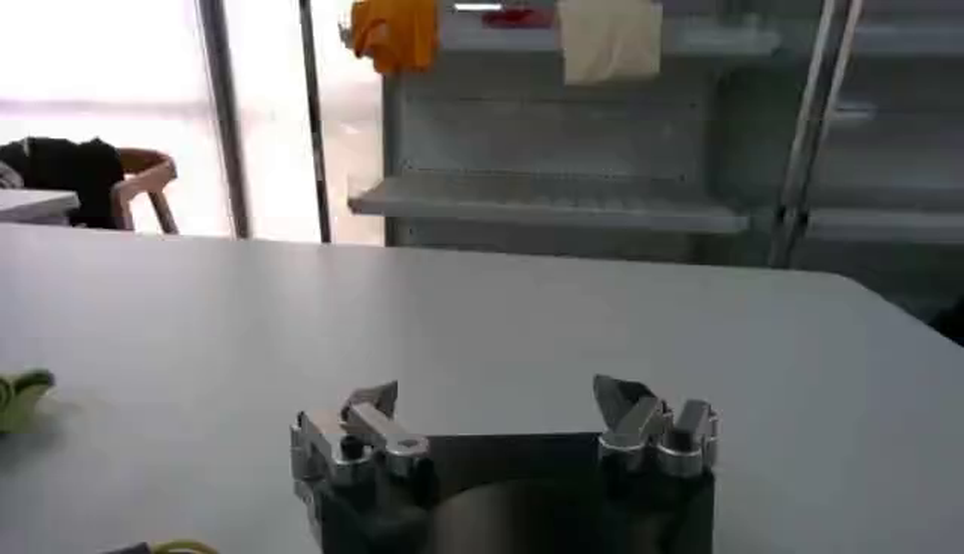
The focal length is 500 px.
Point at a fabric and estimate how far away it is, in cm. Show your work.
Location: (610, 29)
Edges: (562, 42), (660, 42)
Span in the image = 660 - 562 = 98 px
Actual span ≈ 19.2 cm
Depth = focal length * actual span / span in the image = 500 * 19.2 / 98 = 98.0 cm
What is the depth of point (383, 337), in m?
0.402
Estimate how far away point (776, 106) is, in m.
1.247
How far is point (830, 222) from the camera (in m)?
1.056
